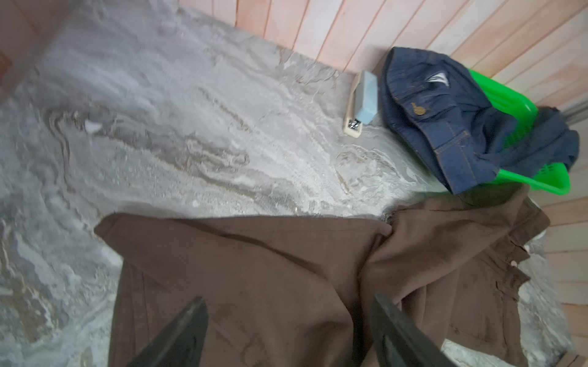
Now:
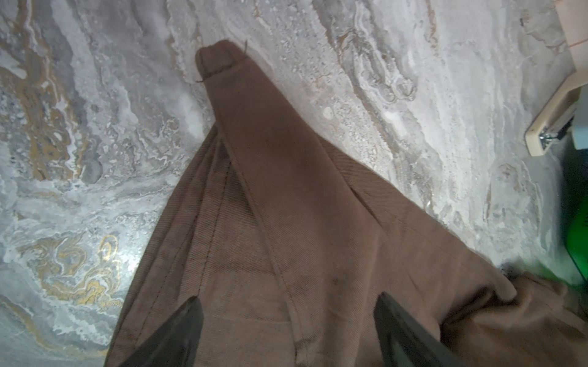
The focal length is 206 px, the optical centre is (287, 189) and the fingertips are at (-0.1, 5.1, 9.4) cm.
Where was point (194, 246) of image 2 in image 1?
[136, 326]
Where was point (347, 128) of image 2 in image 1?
[213, 203]
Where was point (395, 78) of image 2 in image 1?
[230, 160]
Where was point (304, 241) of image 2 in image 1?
[209, 283]
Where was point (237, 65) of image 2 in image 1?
[115, 223]
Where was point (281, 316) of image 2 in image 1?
[221, 340]
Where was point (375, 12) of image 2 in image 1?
[199, 138]
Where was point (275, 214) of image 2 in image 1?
[180, 279]
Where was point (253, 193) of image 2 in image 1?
[158, 277]
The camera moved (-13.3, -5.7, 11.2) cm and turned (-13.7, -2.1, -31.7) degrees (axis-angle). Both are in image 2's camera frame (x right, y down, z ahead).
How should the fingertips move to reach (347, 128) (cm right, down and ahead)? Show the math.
Match in image 1: (213, 203)
Lens distortion: small
With the camera's turn undone = (213, 203) rotated by (13.7, 2.1, 31.7) degrees = (236, 116)
Shift in x = 236 - 347 = -111 px
Pixels from centre = 236 - 287 = -51 px
Depth = (focal length * move right - pixels from centre * move ahead) / shift = (206 * (-13.3) - (-51) * 11.2) / (-111) = (-2739.8 - (-571.2)) / (-111) = -2168.6 / (-111) = 19.5 cm
Right of the camera: about 5.7 cm
Down from the camera: about -5.4 cm
From the fingertips = (right, down, depth) - fingertips = (5.7, -5.4, 19.5) - (-0.1, 5.1, 9.4) = (5.8, -10.5, 10.1) cm
Between the fingers? no
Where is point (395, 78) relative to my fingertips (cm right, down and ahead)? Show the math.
Match in image 1: (230, 160)
Lens distortion: small
With the camera's turn undone = (230, 160) rotated by (13.7, 2.1, 31.7) degrees = (273, 84)
Shift in x = 273 - 395 = -122 px
Pixels from centre = 273 - 287 = -14 px
Depth = (focal length * move right - pixels from centre * move ahead) / shift = (206 * (-13.3) - (-14) * 11.2) / (-122) = (-2739.8 - (-156.8)) / (-122) = -2583 / (-122) = 21.2 cm
Right of the camera: about 11.1 cm
Down from the camera: about -10.8 cm
From the fingertips = (right, down, depth) - fingertips = (11.1, -10.8, 21.2) - (-0.1, 5.1, 9.4) = (11.2, -15.9, 11.8) cm
Between the fingers? no
